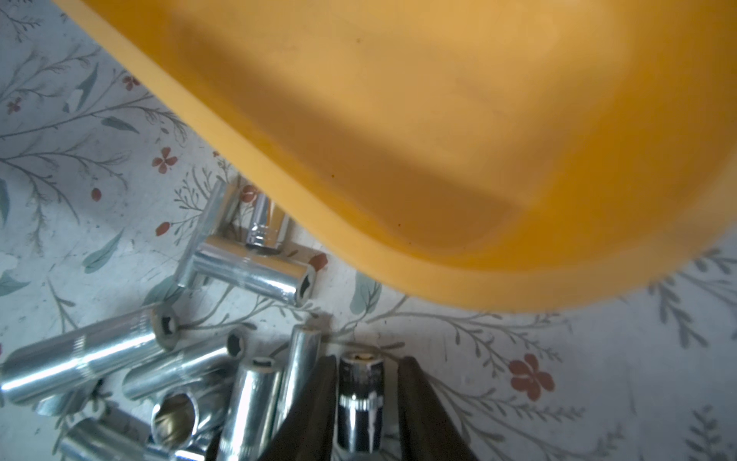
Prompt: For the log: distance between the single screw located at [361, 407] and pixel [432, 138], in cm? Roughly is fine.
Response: roughly 10 cm

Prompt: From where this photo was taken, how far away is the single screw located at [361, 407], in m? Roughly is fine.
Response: roughly 0.09 m

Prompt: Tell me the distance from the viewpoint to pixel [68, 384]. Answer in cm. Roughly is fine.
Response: roughly 10 cm

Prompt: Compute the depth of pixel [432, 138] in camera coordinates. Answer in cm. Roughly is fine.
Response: roughly 12 cm

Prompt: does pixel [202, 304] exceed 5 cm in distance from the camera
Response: yes

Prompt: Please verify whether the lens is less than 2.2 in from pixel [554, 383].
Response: no

